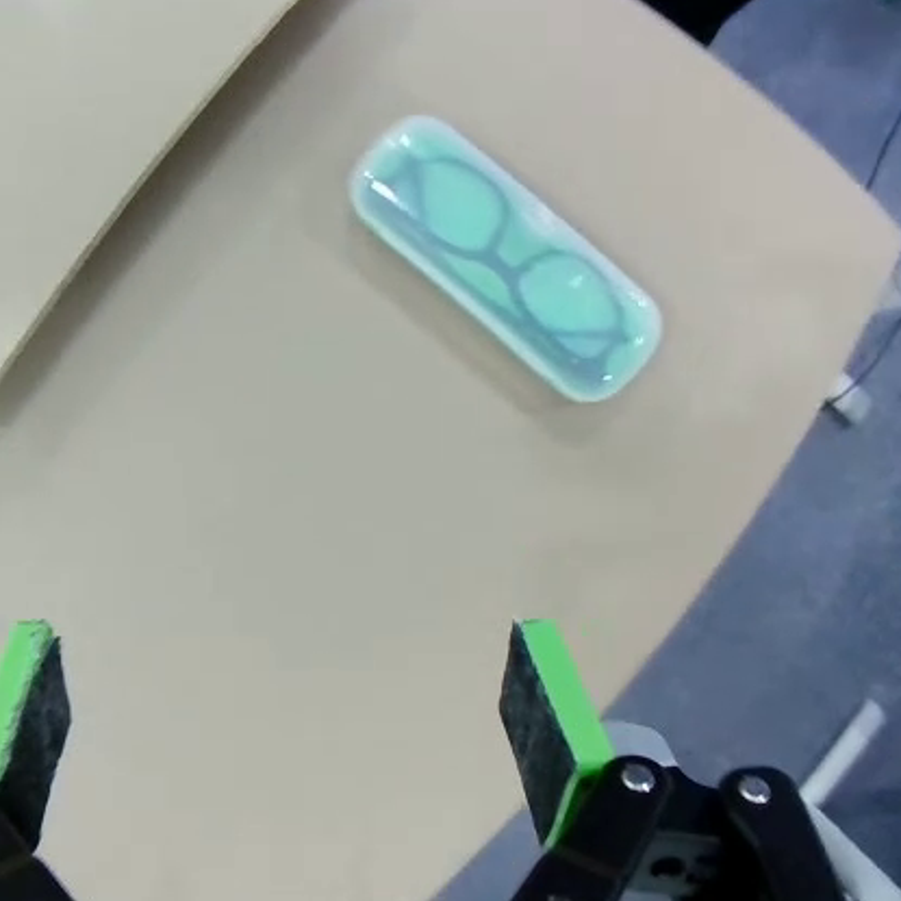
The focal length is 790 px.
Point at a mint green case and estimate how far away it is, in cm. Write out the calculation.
Position in the image: (448, 209)
Endpoints: (376, 146), (637, 371)
Apparent size = √((637 - 376)² + (371 - 146)²) = 345 px
Actual size ≈ 16.2 cm
Depth = focal length × actual size / apparent size = 790 × 16.2 / 345 = 37.1 cm
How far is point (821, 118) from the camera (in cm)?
119.3
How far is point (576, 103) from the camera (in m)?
0.366
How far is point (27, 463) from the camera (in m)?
0.386
